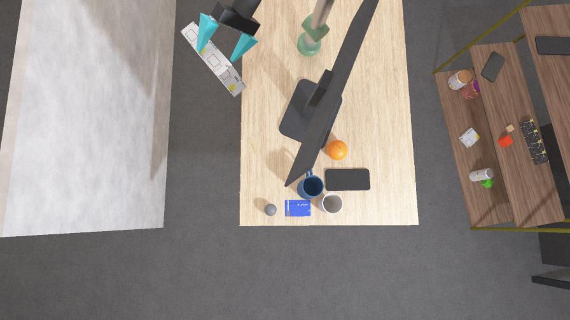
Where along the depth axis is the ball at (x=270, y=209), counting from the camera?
108.4 cm
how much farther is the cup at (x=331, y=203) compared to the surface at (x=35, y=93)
55.1 cm
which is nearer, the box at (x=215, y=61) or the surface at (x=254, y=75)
the box at (x=215, y=61)
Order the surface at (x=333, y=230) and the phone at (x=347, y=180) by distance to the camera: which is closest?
the phone at (x=347, y=180)
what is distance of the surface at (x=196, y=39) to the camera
77.9 cm
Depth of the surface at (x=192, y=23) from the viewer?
79.9 cm
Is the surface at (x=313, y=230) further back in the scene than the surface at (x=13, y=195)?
yes
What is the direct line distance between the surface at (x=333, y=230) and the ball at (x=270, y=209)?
75.0 cm
